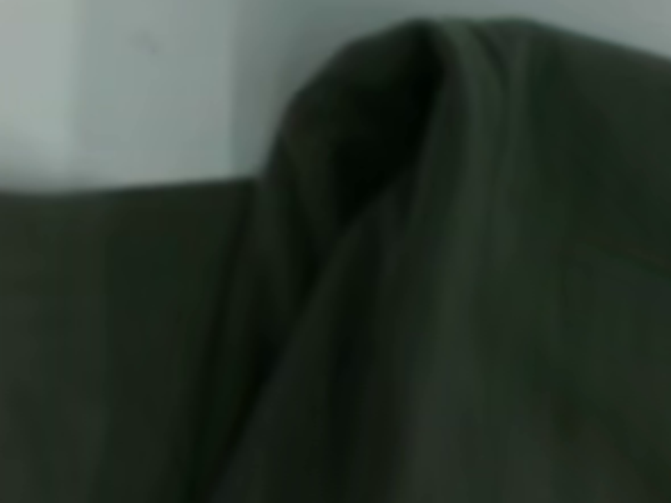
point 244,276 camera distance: 0.223 m
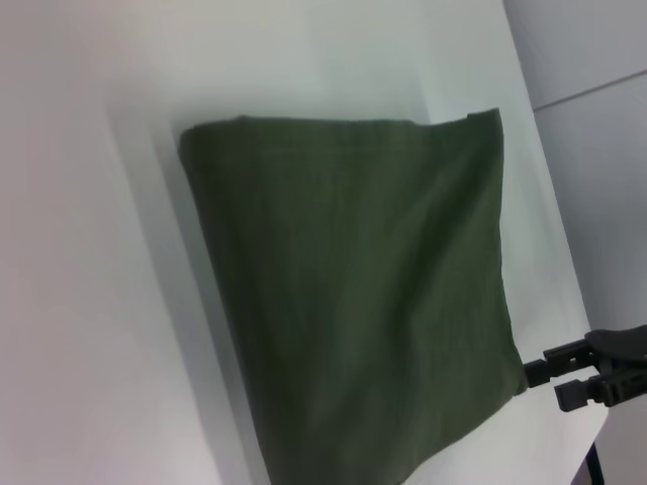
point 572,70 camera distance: 0.759 m
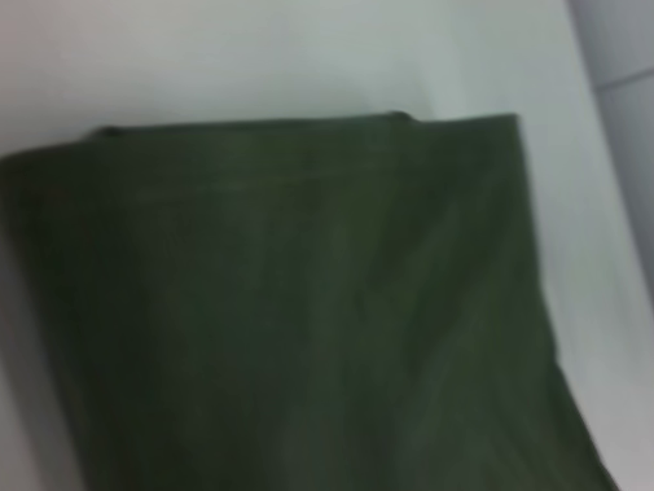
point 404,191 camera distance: 0.302 m
